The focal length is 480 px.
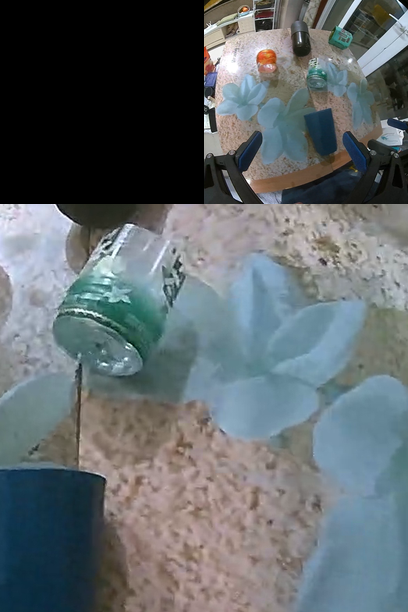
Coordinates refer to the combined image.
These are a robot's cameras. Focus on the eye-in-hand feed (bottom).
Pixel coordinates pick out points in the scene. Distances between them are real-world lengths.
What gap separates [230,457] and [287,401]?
0.178ft

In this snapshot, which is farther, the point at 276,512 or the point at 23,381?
the point at 23,381

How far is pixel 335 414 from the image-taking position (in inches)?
12.02

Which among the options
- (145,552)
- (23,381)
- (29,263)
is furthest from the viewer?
(29,263)

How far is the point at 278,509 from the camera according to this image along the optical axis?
279mm

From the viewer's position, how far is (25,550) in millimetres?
200

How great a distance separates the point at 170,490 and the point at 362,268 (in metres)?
0.233

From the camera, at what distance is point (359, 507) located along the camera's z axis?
0.281m

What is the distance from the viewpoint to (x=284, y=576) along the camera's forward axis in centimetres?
26.3

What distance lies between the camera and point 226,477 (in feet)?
0.938

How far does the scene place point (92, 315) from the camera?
0.256 m

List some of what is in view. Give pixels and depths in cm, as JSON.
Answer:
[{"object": "dark blue tapered plastic cup", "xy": [37, 587], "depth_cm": 19.7}]

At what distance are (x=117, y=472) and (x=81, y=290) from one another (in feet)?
0.366

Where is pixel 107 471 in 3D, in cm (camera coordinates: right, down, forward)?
(-5.9, 3.9, 28.5)

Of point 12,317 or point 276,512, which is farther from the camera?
point 12,317

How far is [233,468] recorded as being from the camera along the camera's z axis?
28.8cm

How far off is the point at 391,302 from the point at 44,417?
0.876 feet

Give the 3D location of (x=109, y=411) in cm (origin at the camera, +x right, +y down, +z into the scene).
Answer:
(-6.0, 0.2, 30.2)
